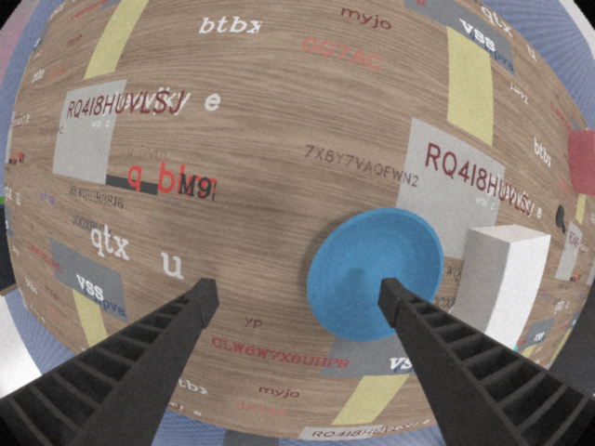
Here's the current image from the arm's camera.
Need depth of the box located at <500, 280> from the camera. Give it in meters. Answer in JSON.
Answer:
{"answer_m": 0.097}
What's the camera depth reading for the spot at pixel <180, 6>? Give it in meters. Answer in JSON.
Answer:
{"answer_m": 0.099}
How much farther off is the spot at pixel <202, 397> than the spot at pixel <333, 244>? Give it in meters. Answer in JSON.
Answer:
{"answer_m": 0.047}
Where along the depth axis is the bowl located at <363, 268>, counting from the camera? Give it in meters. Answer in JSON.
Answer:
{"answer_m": 0.135}
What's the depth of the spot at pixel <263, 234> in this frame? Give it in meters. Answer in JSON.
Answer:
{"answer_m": 0.134}
